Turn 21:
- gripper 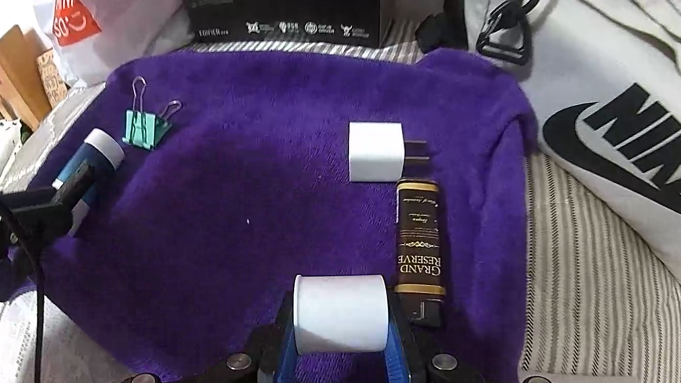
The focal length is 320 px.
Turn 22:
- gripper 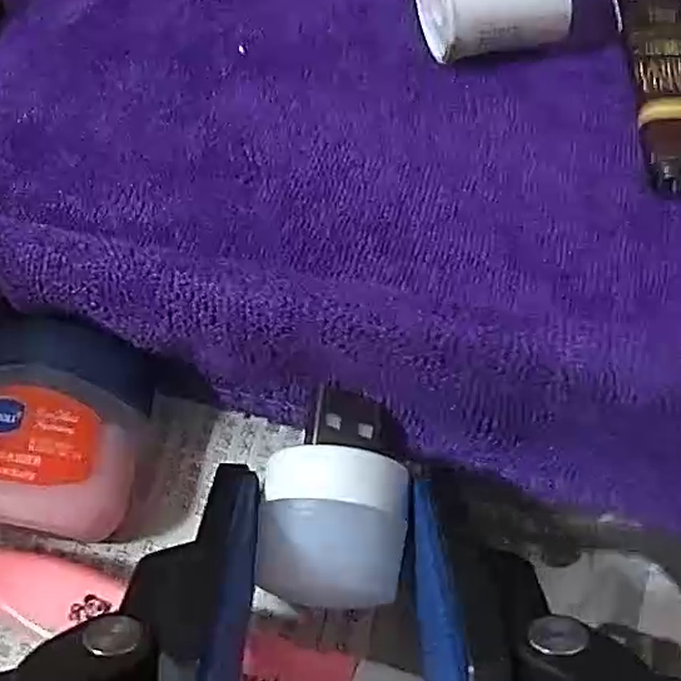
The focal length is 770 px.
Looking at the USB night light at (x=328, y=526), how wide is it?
22mm
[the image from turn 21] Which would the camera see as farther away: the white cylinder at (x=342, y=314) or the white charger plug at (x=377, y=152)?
The white charger plug is the more distant one.
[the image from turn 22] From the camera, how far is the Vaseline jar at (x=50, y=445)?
It's 118mm away.
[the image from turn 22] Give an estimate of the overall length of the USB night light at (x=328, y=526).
Probably 34mm.
